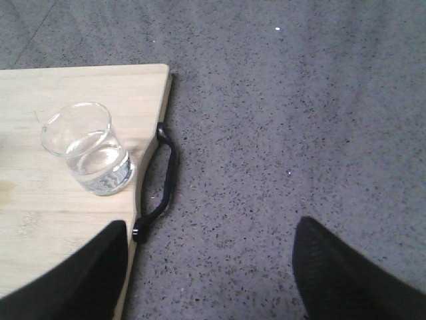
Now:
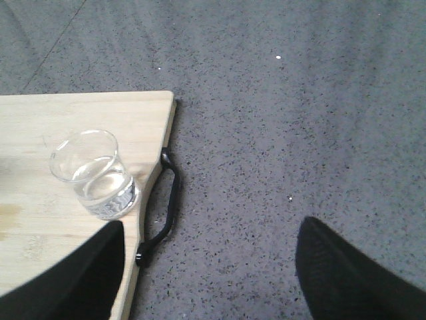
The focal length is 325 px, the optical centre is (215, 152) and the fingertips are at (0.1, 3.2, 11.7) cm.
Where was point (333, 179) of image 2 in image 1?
[332, 153]
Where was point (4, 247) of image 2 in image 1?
[0, 223]
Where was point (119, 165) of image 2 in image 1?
[113, 140]
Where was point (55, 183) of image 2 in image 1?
[49, 159]
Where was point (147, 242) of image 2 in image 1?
[144, 217]
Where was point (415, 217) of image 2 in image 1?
[416, 190]
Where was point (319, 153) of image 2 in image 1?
[319, 127]
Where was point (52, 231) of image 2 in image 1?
[46, 207]
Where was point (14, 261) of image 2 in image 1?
[8, 237]
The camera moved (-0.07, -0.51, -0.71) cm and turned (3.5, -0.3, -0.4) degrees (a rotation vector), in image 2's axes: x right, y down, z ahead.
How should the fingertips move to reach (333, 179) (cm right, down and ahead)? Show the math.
Match in image 1: (332, 153)
Lens distortion: small
Corrected for the turn = (332, 153) rotated by (-3.5, 0.3, 0.4) degrees = (334, 174)
Parallax in y = 174 − 179 = -5 px, too small to triangulate
Estimated depth ≈ 28.7 cm
Right of the camera = (x − centre x) × depth / focal length = (333 − 215) × 28.7 / 325 = 10.4 cm
Down from the camera = (y − centre y) × depth / focal length = (179 − 152) × 28.7 / 325 = 2.4 cm
From the fingertips = (right, down, depth) − fingertips = (10.4, 2.4, 28.7) − (0.1, 3.2, 11.7) = (10.3, -0.8, 17.0) cm
Between the fingers? no
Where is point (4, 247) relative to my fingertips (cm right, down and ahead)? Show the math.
Match in image 1: (0, 223)
Lens distortion: small
Corrected for the turn = (0, 223) rotated by (-3.5, 0.3, 0.4) degrees = (-1, 242)
Parallax in x = -1 − 4 = -5 px, too small to triangulate
Estimated depth ≈ 25.9 cm
Right of the camera ≈ -16.6 cm
Down from the camera ≈ 7.4 cm
From the fingertips = (right, down, depth) − fingertips = (-16.6, 7.4, 25.9) − (0.1, 3.2, 11.7) = (-16.7, 4.2, 14.2) cm
Between the fingers? no
